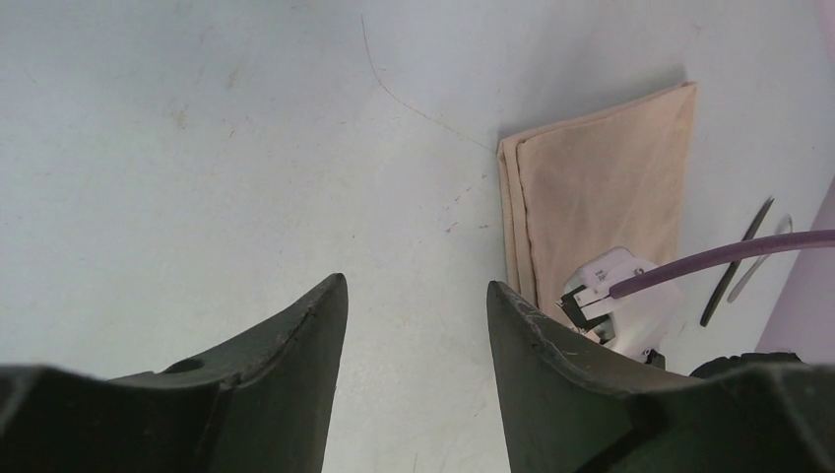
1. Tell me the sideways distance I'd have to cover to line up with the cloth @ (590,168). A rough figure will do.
Roughly 6 inches to the right for the cloth.
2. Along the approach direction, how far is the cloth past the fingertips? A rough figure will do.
That'd be 8 inches.
